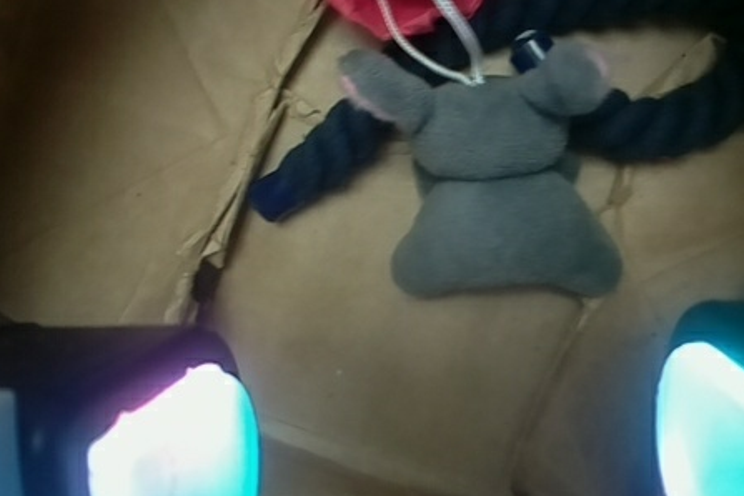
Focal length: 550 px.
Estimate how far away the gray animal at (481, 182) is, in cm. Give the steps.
Actual size ≈ 5.0 cm
Edge pixels: (478, 85), (485, 288)
Apparent size = √((485 − 478)² + (288 − 85)²) = 203 px
Distance = focal length × actual size / apparent size = 550 × 5.0 / 203 = 13.5 cm
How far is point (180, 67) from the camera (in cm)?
16.5
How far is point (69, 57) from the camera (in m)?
0.17
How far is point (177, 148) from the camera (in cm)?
16.5
